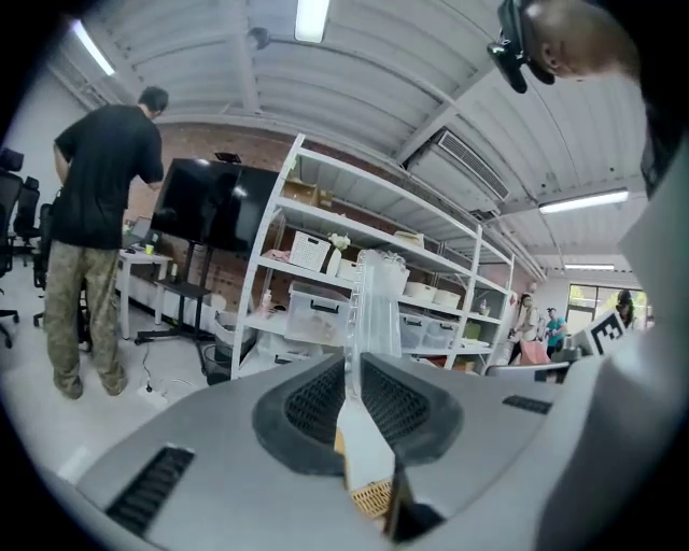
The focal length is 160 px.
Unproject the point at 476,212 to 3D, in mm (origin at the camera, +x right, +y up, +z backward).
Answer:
(2187, 1055, -2197)

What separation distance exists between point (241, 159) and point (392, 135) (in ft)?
5.890

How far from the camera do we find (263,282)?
149.7 centimetres

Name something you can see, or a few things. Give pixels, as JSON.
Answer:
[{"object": "black shirt", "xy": [102, 203]}, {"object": "clear plastic container", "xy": [379, 296]}]

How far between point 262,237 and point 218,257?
89.0cm

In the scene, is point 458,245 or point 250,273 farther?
point 458,245

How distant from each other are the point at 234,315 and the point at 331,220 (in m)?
1.325

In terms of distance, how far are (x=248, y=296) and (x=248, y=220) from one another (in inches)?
23.22

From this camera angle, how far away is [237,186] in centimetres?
104.2

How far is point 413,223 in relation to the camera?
5.721 ft

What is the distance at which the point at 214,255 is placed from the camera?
4.569 feet

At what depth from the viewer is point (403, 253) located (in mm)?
1483

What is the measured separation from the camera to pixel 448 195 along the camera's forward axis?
1.951m

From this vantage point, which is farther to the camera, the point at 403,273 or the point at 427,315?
the point at 427,315

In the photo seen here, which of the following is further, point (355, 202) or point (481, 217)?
point (481, 217)

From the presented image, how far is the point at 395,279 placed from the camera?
4.086 ft

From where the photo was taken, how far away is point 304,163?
1.133m

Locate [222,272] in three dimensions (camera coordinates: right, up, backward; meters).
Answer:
(-1.269, 0.023, -1.426)
